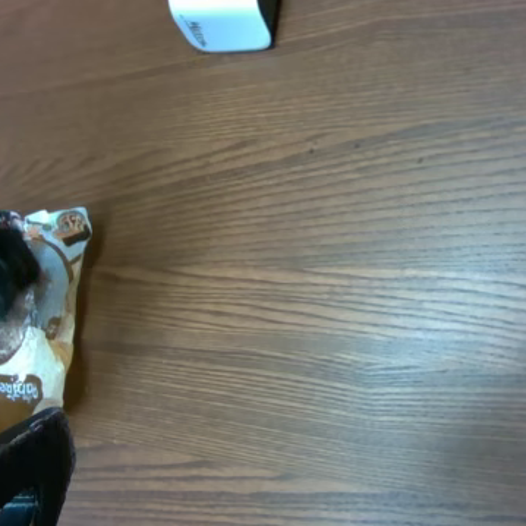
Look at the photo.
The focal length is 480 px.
- Is the white barcode scanner positioned to the left or right of the gripper in this frame? Tell me briefly.
- Left!
